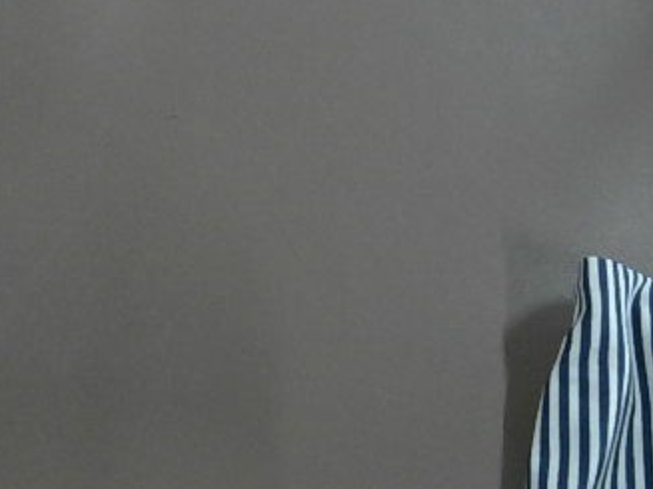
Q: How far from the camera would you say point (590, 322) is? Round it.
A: 31 cm
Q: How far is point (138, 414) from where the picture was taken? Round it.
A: 29 cm
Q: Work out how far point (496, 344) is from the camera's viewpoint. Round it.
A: 31 cm
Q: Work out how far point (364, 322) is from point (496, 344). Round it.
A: 5 cm
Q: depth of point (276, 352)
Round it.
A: 30 cm
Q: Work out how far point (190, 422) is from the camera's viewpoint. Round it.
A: 29 cm
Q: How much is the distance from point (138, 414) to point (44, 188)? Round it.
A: 8 cm
